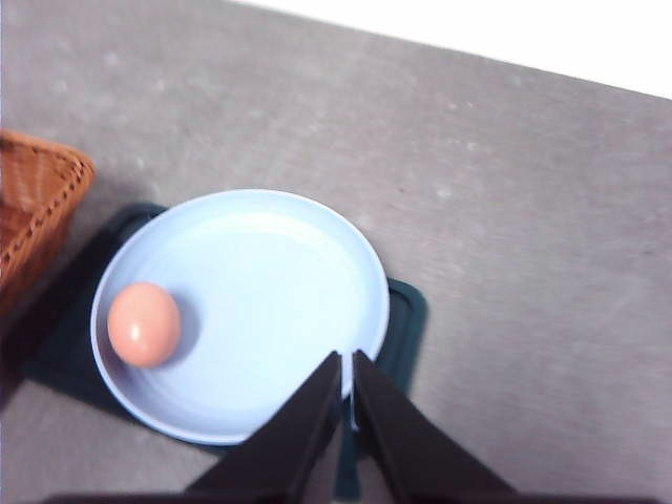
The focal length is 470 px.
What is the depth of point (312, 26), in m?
0.65
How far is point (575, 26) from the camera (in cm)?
57.4
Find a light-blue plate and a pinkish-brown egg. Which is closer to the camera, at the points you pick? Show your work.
Light-blue plate: at (274, 305), depth ≈ 35.4 cm
Pinkish-brown egg: at (143, 324), depth ≈ 29.5 cm
Comparison: 29.5 < 35.4
Answer: pinkish-brown egg
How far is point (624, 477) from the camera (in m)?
0.30
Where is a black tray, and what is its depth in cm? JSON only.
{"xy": [404, 316], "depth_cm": 36.1}
